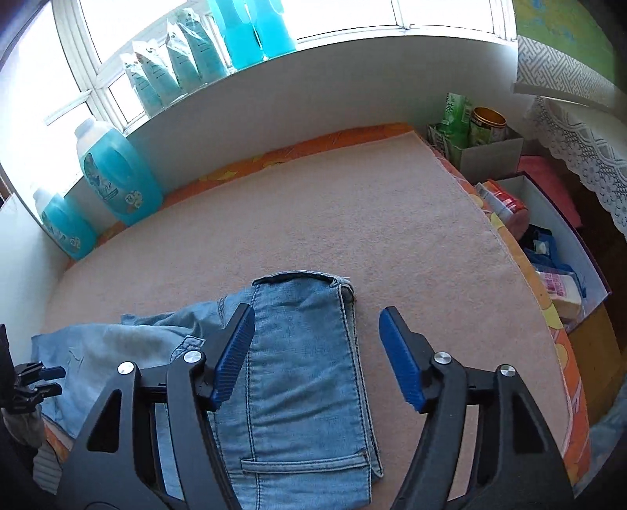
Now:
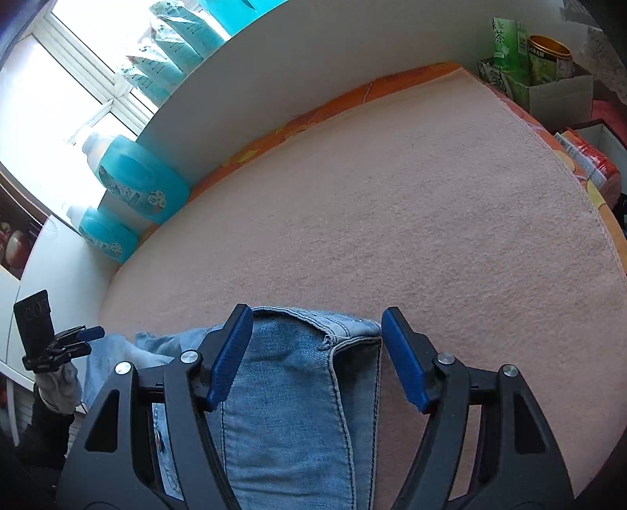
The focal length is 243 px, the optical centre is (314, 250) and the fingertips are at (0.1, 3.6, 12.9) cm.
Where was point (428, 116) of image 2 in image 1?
[383, 166]
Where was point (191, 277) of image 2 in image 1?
[180, 270]
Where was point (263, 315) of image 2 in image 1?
[278, 281]
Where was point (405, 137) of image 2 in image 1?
[365, 180]
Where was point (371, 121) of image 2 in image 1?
[339, 164]
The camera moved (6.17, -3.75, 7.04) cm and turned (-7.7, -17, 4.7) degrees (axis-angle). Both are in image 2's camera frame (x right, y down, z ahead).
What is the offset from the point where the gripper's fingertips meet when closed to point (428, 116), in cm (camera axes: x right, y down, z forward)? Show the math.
In image 1: (383, 166)
Lens distortion: too large to triangulate
Depth by eye ≈ 20.3 cm
Right of the camera ≈ 11.8 cm
Down from the camera ≈ -13.8 cm
From the fingertips = (right, down, depth) - fingertips = (11.8, -13.8, 20.3) - (0.1, 3.6, 12.9) = (11.7, -17.4, 7.4) cm
Between the fingers? no
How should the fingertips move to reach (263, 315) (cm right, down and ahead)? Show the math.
In image 1: (278, 281)
Lens distortion: small
With the camera's turn undone = (278, 281) rotated by (7.7, 17, -4.7) degrees = (352, 248)
Shift in x = 352 - 263 = 89 px
Pixels from centre = 352 - 314 = 38 px
Depth = (focal length · move right - pixels from centre · move ahead) / shift = (243 · 6.17 - 38 · 7.04) / 89 = (1499.31 - 267.52) / 89 = 1231.79 / 89 = 13.8 cm
Right of the camera ≈ -3.1 cm
Down from the camera ≈ 3.9 cm
From the fingertips = (right, down, depth) - fingertips = (-3.1, 3.9, 13.8) - (0.1, 3.6, 12.9) = (-3.2, 0.3, 0.9) cm
Between the fingers? maybe
